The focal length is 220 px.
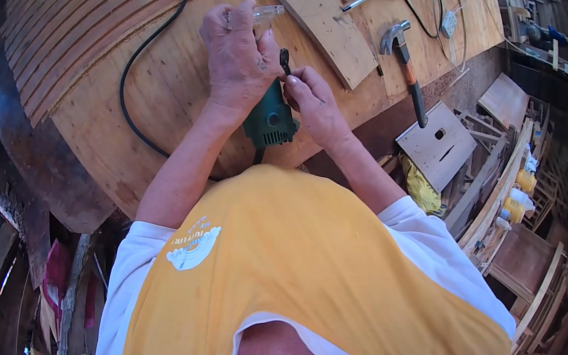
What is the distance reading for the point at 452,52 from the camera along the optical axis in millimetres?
546

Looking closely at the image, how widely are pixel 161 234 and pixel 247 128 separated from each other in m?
0.208

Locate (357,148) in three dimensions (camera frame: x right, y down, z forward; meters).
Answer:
(0.108, -0.044, 0.316)

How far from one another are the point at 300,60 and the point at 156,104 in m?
0.268

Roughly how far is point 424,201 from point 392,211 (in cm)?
145.4

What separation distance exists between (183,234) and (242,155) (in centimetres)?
20.4

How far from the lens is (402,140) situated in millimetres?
1645

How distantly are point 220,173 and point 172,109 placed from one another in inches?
5.83

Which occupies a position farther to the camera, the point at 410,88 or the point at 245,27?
the point at 410,88

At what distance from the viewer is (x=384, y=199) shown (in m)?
0.315

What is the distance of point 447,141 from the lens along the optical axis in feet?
5.327

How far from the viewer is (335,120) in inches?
12.09

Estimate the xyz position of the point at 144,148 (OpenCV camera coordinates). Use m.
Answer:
(-0.236, -0.052, 0.325)

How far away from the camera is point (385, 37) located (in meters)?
0.409

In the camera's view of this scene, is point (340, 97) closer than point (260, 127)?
No

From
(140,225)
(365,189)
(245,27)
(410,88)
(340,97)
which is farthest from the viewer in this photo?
(410,88)

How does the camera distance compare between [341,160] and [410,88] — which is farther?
[410,88]

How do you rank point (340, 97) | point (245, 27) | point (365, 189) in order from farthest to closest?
point (340, 97)
point (365, 189)
point (245, 27)

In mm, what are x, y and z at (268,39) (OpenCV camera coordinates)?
(-21, -182, 253)

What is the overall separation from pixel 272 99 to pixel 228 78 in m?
0.088

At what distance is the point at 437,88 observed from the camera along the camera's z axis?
1688 millimetres

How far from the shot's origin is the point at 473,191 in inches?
47.96

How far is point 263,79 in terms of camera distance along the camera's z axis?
25.7 cm
